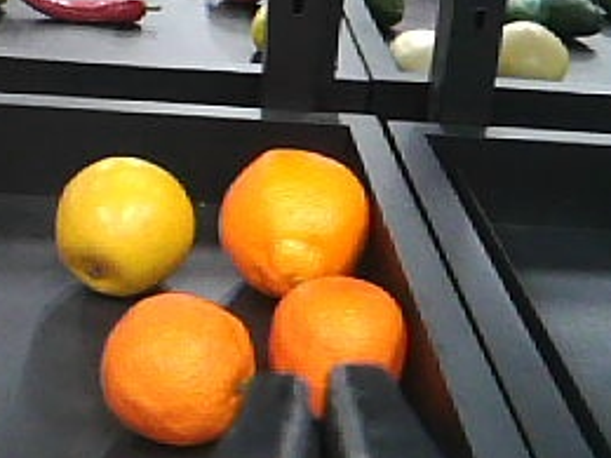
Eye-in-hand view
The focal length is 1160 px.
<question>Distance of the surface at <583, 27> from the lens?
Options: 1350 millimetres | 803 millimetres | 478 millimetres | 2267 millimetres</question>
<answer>1350 millimetres</answer>
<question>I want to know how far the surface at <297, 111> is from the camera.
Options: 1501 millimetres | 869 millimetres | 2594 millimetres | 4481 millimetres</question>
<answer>869 millimetres</answer>
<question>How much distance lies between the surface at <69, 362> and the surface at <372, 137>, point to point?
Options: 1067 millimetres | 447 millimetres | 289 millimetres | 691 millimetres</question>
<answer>289 millimetres</answer>
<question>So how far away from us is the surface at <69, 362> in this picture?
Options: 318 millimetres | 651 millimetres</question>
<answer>651 millimetres</answer>
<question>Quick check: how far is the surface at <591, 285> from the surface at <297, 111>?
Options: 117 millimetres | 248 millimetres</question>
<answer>248 millimetres</answer>
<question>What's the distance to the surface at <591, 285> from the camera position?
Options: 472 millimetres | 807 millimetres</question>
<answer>807 millimetres</answer>
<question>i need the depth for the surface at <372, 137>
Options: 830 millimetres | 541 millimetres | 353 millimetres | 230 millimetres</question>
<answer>830 millimetres</answer>
